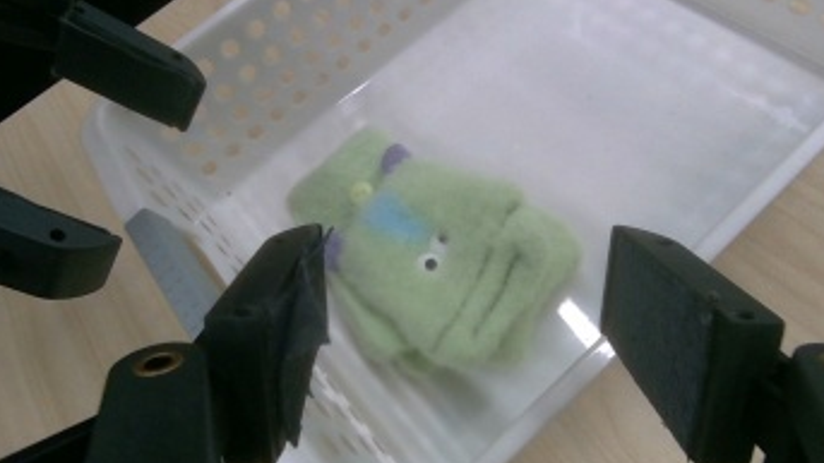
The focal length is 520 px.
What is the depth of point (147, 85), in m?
0.162
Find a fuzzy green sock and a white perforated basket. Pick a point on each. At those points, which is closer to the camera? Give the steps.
Fuzzy green sock: at (450, 262), depth ≈ 19.6 cm
White perforated basket: at (635, 73), depth ≈ 26.8 cm
Compare the depths: 19.6 < 26.8
Closer to the camera: fuzzy green sock
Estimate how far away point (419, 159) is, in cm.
21.1
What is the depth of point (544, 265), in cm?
18.2
